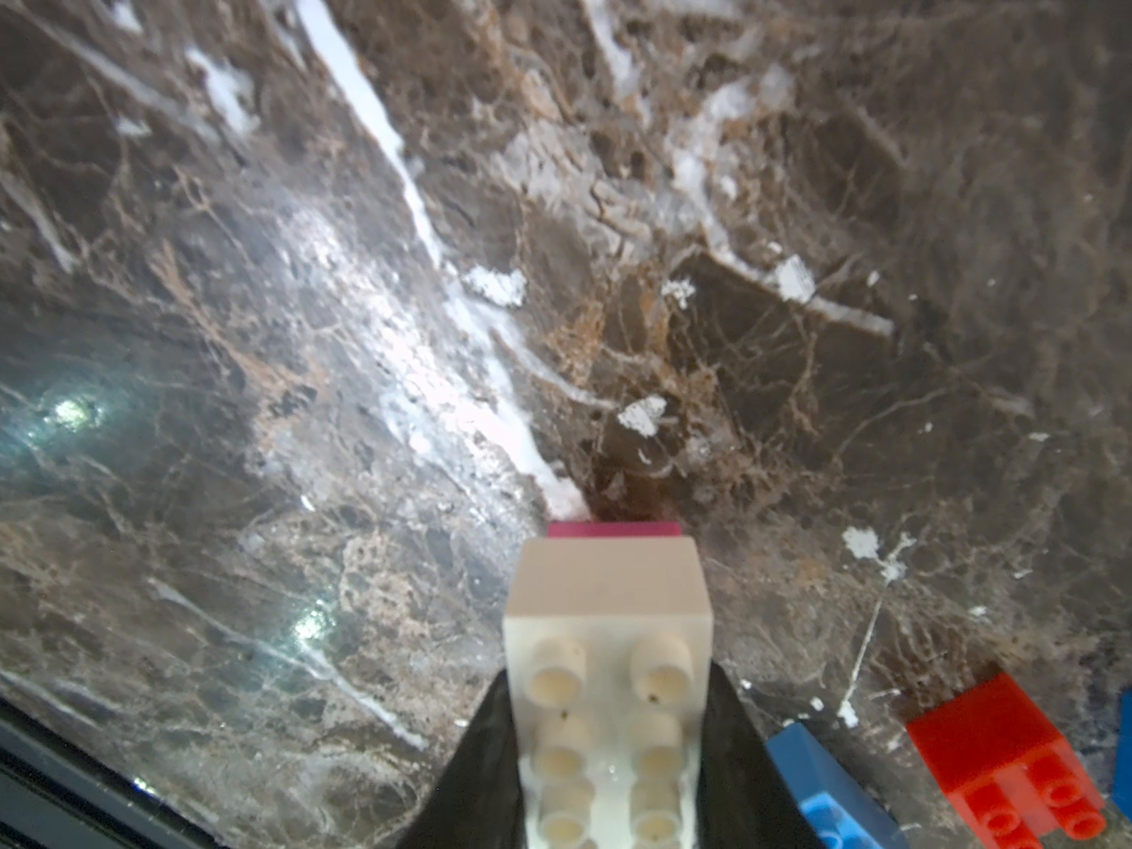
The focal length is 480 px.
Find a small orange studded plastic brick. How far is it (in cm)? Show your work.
Position in the image: (1001, 758)
Opposite edges: (955, 808), (1065, 740)
Span in the image = √((1065 − 955)² + (808 − 740)²) = 129 px
Actual span ≈ 3.1 cm
Distance from the camera = focal length × actual span ÷ span in the image = 480 × 3.1 ÷ 129 = 11.5 cm
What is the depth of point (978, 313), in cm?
9.8
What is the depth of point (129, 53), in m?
0.080
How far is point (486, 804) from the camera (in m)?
0.064
